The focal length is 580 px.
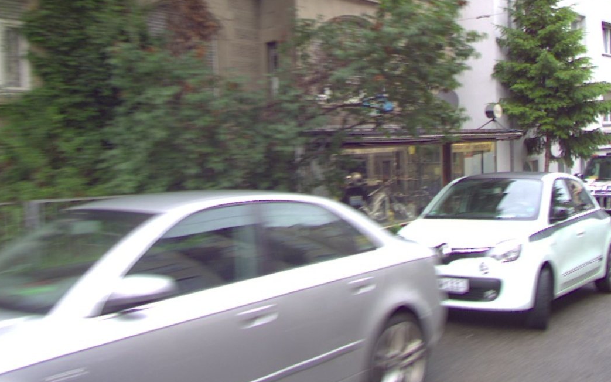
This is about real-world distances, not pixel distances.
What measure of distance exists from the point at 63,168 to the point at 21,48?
2912 millimetres

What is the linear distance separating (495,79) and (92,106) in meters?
15.7

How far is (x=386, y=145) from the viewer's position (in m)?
13.1

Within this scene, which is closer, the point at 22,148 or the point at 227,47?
the point at 22,148

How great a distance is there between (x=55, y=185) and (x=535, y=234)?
246 inches

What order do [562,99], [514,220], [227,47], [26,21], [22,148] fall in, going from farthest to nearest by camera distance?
1. [562,99]
2. [227,47]
3. [26,21]
4. [22,148]
5. [514,220]

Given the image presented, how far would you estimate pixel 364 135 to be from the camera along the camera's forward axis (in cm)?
1226

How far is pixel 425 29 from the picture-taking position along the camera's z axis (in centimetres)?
771

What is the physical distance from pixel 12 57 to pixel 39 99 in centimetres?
97

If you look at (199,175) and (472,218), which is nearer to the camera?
(472,218)

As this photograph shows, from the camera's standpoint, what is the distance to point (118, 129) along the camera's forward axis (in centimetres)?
918

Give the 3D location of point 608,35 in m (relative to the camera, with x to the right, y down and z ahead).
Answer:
(14.93, -7.47, 29.73)

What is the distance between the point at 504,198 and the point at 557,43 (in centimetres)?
1387

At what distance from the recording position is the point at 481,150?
18.8m

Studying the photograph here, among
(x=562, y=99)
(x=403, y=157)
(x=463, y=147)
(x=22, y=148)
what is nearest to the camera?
(x=22, y=148)

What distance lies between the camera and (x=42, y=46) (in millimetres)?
9220

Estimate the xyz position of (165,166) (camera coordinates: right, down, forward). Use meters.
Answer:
(-1.95, -0.33, 7.90)

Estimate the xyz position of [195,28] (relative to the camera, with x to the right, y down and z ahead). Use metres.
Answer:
(-1.81, -2.56, 9.27)

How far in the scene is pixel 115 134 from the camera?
9071 millimetres

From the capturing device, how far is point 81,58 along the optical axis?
948 centimetres

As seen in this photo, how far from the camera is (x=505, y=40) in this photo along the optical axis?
21.3 metres

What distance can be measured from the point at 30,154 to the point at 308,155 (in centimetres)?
437

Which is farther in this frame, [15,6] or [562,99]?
[562,99]
